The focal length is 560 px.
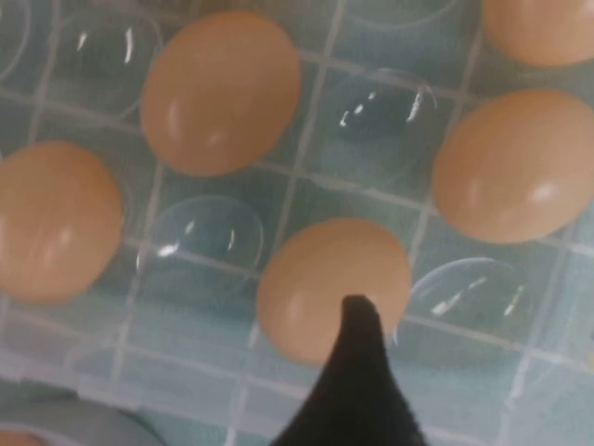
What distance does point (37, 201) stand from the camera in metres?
0.170

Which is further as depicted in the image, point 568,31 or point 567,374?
point 567,374

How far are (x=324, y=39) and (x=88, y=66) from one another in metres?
0.087

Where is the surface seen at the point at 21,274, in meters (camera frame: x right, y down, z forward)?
(-0.083, 0.014, 0.175)

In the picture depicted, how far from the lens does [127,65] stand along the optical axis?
20.6 centimetres

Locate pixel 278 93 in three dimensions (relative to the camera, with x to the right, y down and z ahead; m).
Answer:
(-0.003, -0.043, 0.176)

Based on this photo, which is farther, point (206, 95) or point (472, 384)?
point (472, 384)

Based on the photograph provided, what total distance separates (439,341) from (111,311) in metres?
0.124

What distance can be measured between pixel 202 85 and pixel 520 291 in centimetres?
13.1

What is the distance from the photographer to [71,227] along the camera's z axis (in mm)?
173

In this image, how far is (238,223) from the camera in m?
0.208

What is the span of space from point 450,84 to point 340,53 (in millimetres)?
40

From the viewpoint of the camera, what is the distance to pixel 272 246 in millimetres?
208

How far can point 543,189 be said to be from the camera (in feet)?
0.539

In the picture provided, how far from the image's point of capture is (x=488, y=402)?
0.208m

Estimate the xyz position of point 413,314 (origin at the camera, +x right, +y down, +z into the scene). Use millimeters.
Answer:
(46, 31, 207)

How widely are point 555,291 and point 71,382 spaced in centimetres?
18.5

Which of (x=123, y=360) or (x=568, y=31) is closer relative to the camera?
(x=568, y=31)

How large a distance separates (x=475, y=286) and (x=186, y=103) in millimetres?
119

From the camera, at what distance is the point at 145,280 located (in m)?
0.214

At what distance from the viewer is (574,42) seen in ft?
0.549
